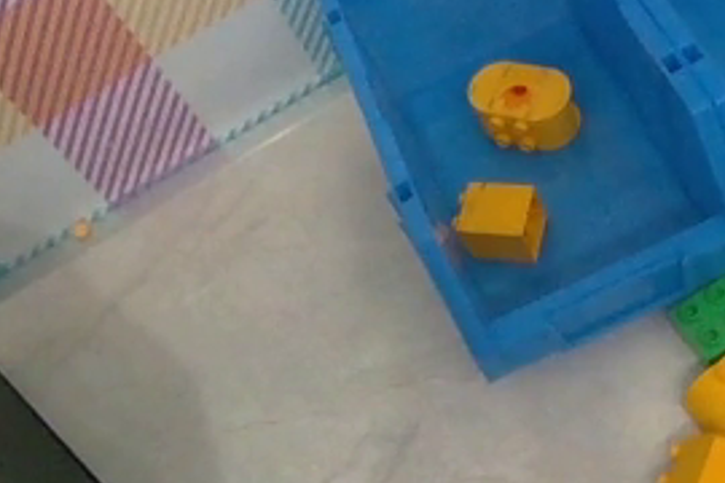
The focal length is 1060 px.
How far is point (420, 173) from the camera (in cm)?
57.6
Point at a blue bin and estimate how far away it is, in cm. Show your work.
Location: (584, 317)
Edge pixels: (390, 194), (674, 52)
Size in pixels = √((674 - 390)² + (194 - 52)²) = 318 px
True size ≈ 15.2 cm
Depth = focal length × true size / size in pixels = 1060 × 15.2 / 318 = 50.7 cm
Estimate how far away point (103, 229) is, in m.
0.735
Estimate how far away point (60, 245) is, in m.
0.741
